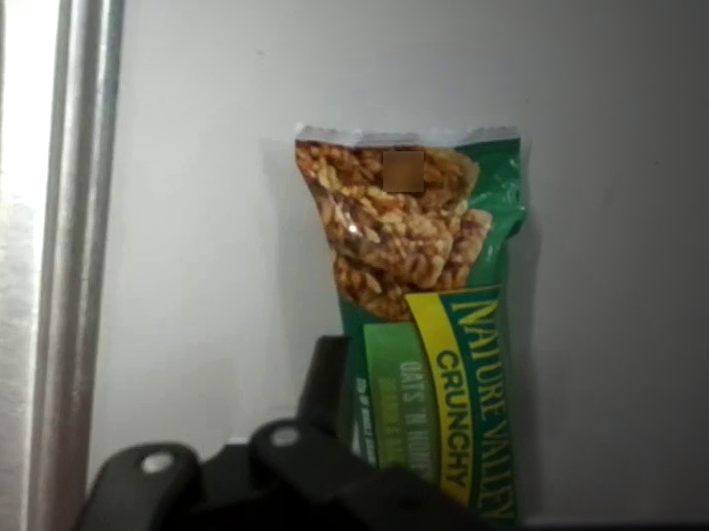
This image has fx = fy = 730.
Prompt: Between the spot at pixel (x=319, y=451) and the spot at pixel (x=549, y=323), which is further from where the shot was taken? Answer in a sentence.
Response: The spot at pixel (x=549, y=323) is farther.

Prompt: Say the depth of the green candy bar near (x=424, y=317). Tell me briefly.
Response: Somewhere near 17.6 cm.

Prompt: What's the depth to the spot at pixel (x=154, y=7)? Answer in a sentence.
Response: It's 18.8 cm away.

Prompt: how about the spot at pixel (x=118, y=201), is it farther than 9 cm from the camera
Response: Yes

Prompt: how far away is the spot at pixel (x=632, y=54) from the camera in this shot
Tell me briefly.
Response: About 18.4 cm from the camera.

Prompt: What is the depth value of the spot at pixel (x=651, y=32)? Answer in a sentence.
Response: That's 18.2 cm.

